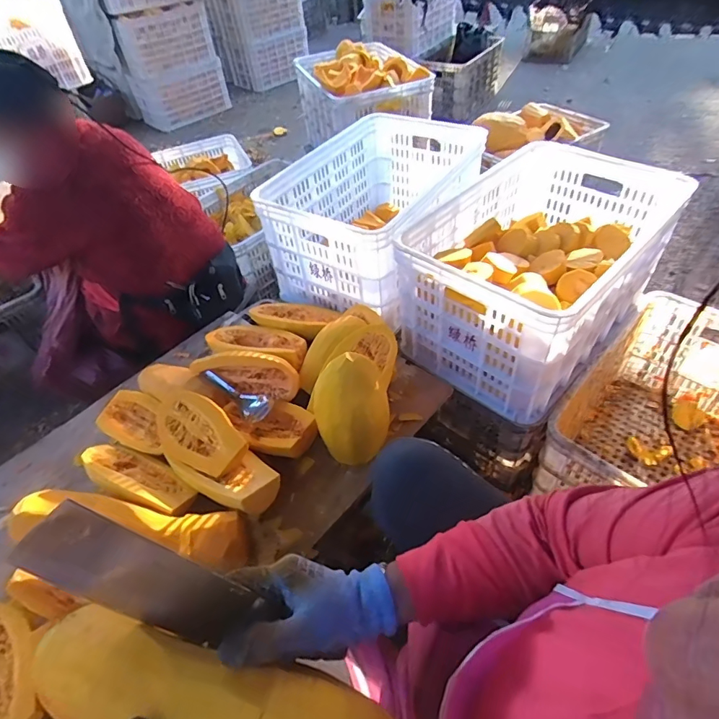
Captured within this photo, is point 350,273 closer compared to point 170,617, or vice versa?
point 170,617

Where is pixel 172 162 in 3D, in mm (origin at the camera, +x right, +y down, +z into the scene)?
(-768, -810, 1883)

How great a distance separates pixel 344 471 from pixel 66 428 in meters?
0.628

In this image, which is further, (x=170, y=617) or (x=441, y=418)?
(x=441, y=418)

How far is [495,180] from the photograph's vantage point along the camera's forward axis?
3.438ft

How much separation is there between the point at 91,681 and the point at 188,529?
13.77 inches

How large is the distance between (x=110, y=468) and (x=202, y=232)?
60.8 centimetres

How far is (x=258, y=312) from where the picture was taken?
108.6 cm

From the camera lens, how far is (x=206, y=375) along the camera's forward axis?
0.918m

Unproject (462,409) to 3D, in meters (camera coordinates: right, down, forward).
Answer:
(0.226, 0.110, 1.004)

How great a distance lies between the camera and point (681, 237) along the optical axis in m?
1.741

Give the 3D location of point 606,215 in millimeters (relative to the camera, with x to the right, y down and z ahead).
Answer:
(578, -337, 1070)

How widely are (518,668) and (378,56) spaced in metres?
1.907

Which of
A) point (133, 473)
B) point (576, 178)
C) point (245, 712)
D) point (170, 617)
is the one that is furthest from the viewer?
point (576, 178)

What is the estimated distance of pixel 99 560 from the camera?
0.345 m

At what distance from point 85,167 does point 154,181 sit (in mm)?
142

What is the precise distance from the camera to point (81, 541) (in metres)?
0.330

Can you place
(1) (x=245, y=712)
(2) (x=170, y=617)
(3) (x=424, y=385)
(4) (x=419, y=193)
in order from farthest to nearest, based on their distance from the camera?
(4) (x=419, y=193), (3) (x=424, y=385), (2) (x=170, y=617), (1) (x=245, y=712)

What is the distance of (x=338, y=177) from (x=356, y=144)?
10.5cm

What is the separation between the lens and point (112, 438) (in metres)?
0.882

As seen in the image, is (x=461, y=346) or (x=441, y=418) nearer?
(x=461, y=346)

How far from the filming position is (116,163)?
100.5 centimetres

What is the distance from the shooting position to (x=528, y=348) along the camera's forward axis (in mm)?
769
